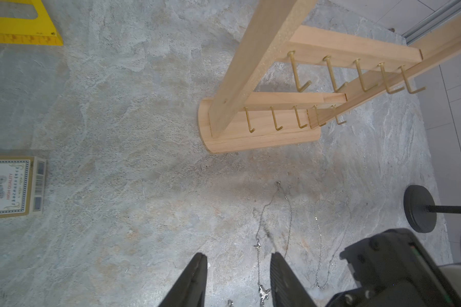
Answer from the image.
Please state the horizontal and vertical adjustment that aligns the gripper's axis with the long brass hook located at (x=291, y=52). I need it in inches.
In the end effector's frame, pointing the fingers straight at the long brass hook located at (x=291, y=52) calls for a shift of 1.6 in to the right and 3.9 in up.
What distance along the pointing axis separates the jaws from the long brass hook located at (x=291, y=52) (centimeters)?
9.2 cm ahead.
